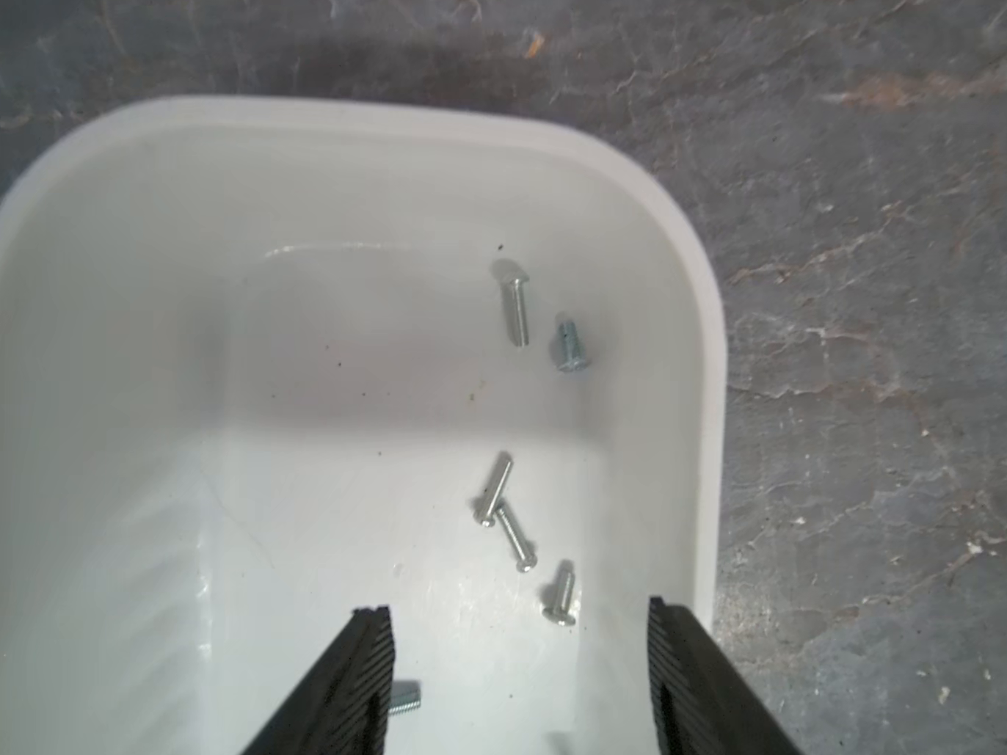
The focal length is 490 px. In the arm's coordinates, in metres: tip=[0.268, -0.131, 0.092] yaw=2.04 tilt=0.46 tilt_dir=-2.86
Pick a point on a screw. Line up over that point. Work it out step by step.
Screw: at (503, 511)
Spot straight below the gripper: (492, 515)
Offset right in the picture ~ 0.004 m
Offset up in the picture ~ 0.001 m
Picture right, in the arm's axes = (cos(yaw), sin(yaw)) = (cos(2.04), sin(2.04)) = (-0.452, 0.892)
Picture up, in the arm's axes = (-sin(yaw), cos(yaw)) = (-0.892, -0.452)
Move = offset right * picture right + offset up * picture up = 0.004 * (-0.452, 0.892) + 0.001 * (-0.892, -0.452) = (-0.003, 0.003) m
Target = tip + move = (0.268, -0.131) + (-0.003, 0.003) = (0.265, -0.128) m
Length of the move = sqrt((-0.003)**2 + 0.003**2) = 0.004 m
Lined up already (within 0.02 m)? 0.004 < 0.02, so yes
